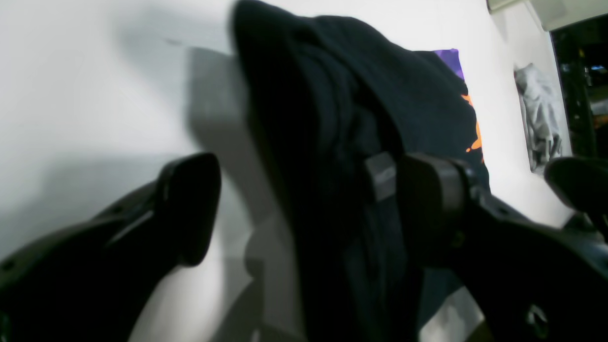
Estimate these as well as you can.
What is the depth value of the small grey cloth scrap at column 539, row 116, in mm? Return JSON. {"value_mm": 489}
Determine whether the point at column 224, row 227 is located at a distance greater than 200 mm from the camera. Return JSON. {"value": false}
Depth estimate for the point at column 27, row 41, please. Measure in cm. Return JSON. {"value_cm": 10.2}
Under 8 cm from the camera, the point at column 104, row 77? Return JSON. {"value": false}
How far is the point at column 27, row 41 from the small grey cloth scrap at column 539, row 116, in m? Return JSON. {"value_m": 0.677}
